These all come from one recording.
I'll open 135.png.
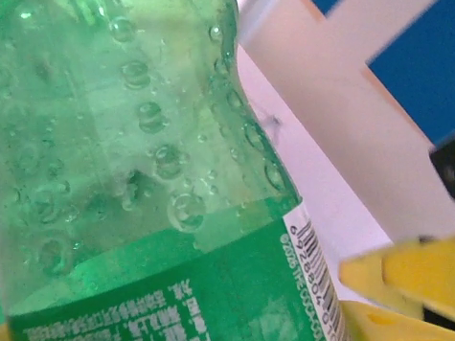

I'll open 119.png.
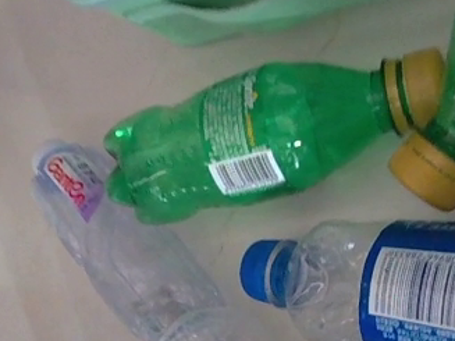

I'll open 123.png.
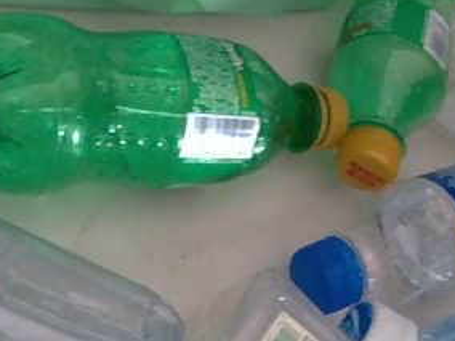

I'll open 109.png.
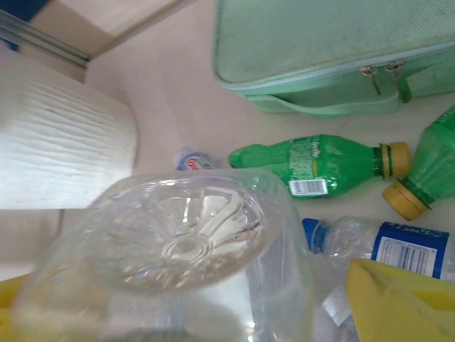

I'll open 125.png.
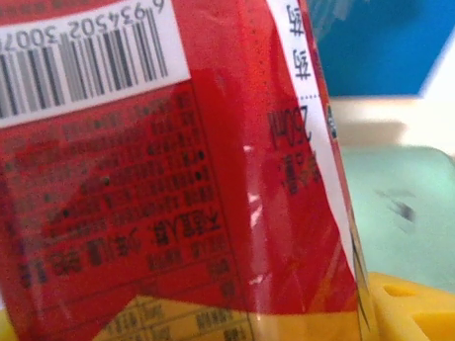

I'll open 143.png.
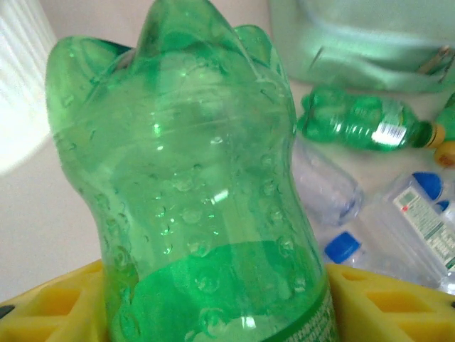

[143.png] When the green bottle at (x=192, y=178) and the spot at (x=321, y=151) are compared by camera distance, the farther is the spot at (x=321, y=151).
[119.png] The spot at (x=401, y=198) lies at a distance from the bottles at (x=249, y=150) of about 7 centimetres.
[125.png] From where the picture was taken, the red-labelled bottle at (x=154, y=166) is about 6 centimetres away.
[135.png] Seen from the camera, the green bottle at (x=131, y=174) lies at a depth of 7 centimetres.
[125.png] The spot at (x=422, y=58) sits 52 centimetres from the camera.
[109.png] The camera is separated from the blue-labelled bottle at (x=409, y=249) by 19 centimetres.
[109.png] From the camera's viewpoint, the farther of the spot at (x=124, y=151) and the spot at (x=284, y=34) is the spot at (x=124, y=151).
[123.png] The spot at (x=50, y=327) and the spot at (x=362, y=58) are 19 centimetres apart.
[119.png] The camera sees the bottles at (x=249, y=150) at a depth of 24 centimetres.
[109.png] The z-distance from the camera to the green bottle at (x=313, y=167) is 24 centimetres.
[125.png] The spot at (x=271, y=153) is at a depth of 6 centimetres.
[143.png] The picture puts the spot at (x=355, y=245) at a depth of 26 centimetres.
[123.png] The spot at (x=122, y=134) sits 22 centimetres from the camera.
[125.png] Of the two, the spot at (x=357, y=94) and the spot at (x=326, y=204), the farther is the spot at (x=357, y=94).
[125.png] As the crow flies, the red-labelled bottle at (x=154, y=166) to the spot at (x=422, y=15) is 53 centimetres.
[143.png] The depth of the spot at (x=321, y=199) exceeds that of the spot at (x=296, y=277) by 19 centimetres.
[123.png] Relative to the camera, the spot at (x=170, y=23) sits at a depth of 32 centimetres.
